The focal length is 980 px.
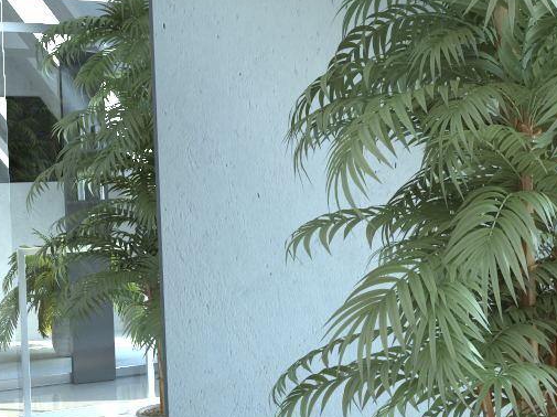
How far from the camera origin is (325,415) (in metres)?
2.84

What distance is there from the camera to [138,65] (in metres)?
2.62

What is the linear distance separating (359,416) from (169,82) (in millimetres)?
1122

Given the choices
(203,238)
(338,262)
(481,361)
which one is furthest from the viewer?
(338,262)

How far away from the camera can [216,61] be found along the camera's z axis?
269 cm

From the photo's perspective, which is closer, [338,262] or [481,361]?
[481,361]

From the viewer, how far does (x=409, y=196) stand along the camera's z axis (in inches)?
80.0

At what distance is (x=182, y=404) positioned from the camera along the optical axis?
2.65 m

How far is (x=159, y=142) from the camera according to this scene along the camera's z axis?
2.62 m

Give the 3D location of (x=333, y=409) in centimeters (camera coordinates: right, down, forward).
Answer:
(16, 59, 285)

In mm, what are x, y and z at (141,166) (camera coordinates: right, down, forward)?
(-365, -113, 2620)

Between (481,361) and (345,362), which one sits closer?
(481,361)

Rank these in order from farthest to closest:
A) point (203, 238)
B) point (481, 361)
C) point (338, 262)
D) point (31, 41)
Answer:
point (338, 262), point (203, 238), point (31, 41), point (481, 361)

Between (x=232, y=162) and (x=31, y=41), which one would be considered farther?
(x=232, y=162)

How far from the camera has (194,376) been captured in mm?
2668

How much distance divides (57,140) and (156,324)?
555mm

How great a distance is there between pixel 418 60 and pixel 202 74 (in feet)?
3.43

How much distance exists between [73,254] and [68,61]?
19.7 inches

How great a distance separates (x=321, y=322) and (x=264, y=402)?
28 centimetres

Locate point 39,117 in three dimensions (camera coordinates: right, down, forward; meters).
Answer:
(-0.61, -0.23, 2.51)

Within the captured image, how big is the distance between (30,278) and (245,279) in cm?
59

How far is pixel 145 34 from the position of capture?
262 centimetres

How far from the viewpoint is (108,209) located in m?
2.58
